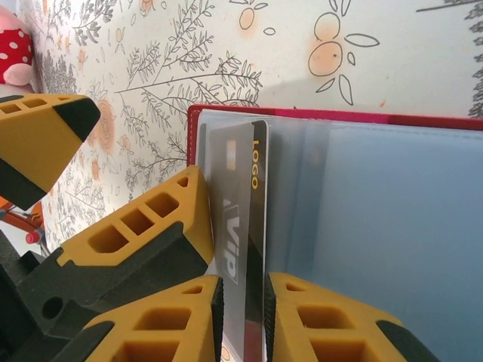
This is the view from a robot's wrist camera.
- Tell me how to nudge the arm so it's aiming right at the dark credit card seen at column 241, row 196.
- You'd go 1 mm to the left and 18 mm up.
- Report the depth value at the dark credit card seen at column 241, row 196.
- Maybe 109 mm.
